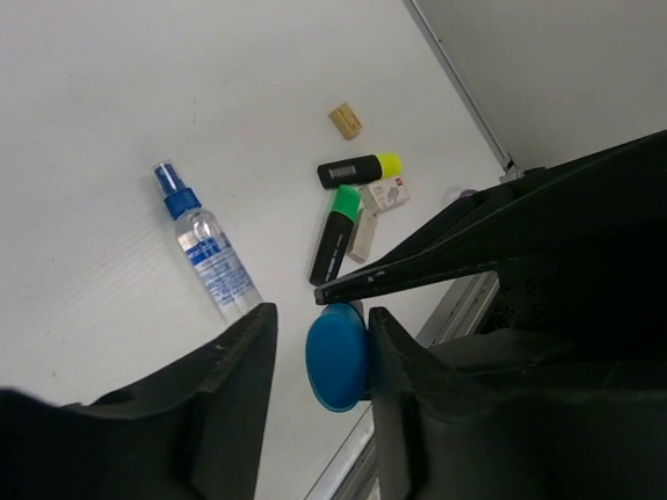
Could you tell me how far apart the spot at pixel <335, 182> and the spot at pixel <639, 494> really are, in millimetres? Use a full sentence.
The straight-line distance between the spot at pixel <335, 182> and the spot at pixel <639, 494> is 419 mm.

How far is the spot at pixel <241, 486> to the spot at pixel <370, 244>, in millimetres? Use a full sentence.
A straight line from the spot at pixel <241, 486> to the spot at pixel <370, 244> would be 362 mm long.

which is deeper the spot at pixel <241, 486> or the spot at pixel <335, 182>
Use a full sentence.
From the camera's viewpoint, the farther of the spot at pixel <241, 486> and the spot at pixel <335, 182> is the spot at pixel <335, 182>.

